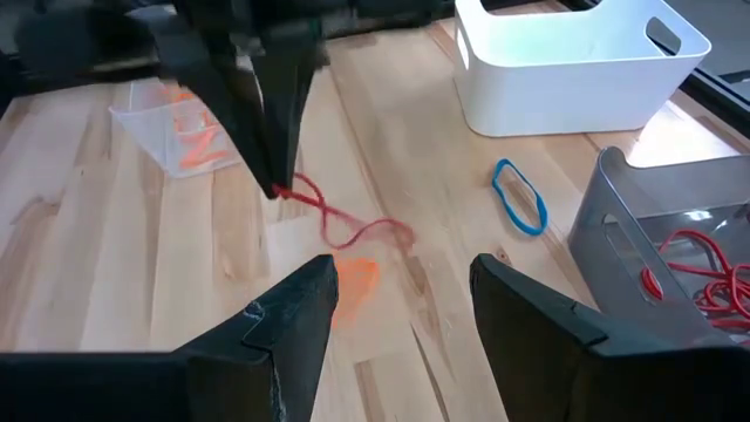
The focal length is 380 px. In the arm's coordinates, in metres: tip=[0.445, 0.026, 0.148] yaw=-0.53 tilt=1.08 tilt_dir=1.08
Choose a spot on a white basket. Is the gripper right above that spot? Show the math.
White basket: pixel (566, 72)
Spot straight below the gripper: (411, 410)
Error right in the picture ≈ 0.141 m
Error up in the picture ≈ 0.231 m
Picture right, in the arm's axes = (cos(yaw), sin(yaw)) = (cos(-0.53), sin(-0.53)) = (0.863, -0.506)
Picture up, in the arm's axes = (-sin(yaw), cos(yaw)) = (0.506, 0.863)
Move = error right × picture right + error up × picture up = 0.141 × (0.863, -0.506) + 0.231 × (0.506, 0.863) = (0.239, 0.128) m
Target = tip + move = (0.445, 0.026) + (0.239, 0.128) = (0.684, 0.154) m
Distance to move = √(0.239² + 0.128²) = 0.271 m
Lined up (within 0.02 m)? 0.271 ≥ 0.02, so no
